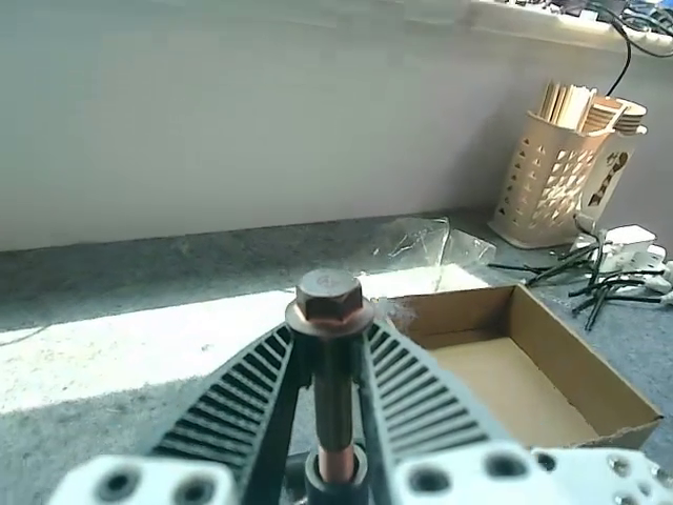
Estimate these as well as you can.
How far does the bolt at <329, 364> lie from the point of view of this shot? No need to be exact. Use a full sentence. The z-distance from the camera to the bolt at <329, 364> is 4 inches.
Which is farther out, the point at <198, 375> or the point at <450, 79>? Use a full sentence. From the camera's viewpoint, the farther of the point at <198, 375> and the point at <450, 79> is the point at <450, 79>.
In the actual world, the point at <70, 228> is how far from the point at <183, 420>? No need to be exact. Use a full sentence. The vector from the point at <70, 228> to the point at <183, 420> has a length of 17 inches.
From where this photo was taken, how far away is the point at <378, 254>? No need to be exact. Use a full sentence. From the lens, the point at <378, 254> is about 21 inches away.
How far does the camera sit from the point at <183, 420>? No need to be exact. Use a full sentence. From the lens, the point at <183, 420> is about 3 inches away.
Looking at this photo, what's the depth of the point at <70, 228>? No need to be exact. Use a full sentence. The range from the camera to the point at <70, 228> is 18 inches.
